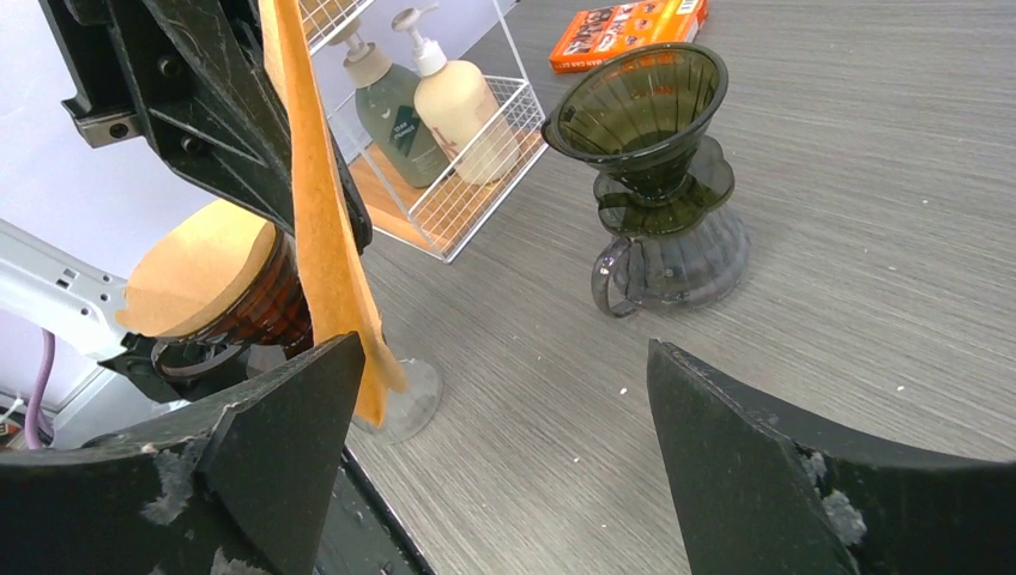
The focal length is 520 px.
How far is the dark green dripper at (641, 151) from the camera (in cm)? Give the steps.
True size ≈ 17.6 cm
Opposite edges: (628, 52), (661, 302)
Size in the image = √((661 − 628)² + (302 − 52)²) = 252 px
Depth = focal length × true size ÷ size in the image = 520 × 17.6 ÷ 252 = 36.3 cm
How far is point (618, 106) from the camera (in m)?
0.35
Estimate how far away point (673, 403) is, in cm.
12.5
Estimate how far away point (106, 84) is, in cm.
17.7
